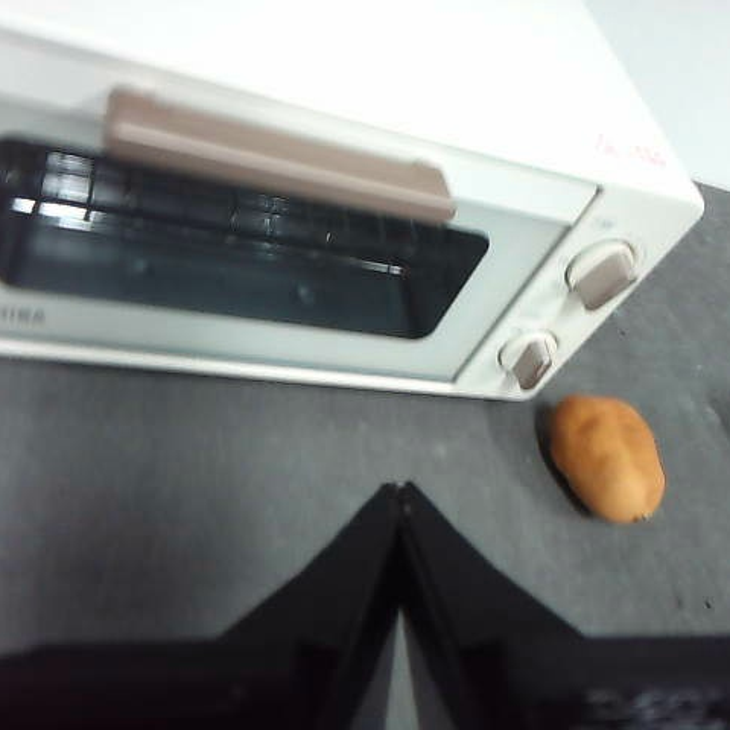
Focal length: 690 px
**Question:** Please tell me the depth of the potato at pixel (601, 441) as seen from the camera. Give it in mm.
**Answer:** Approximately 449 mm.

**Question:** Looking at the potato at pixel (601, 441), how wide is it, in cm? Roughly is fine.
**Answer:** Maybe 6 cm.

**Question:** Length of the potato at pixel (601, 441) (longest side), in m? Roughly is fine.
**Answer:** Estimated 0.09 m.

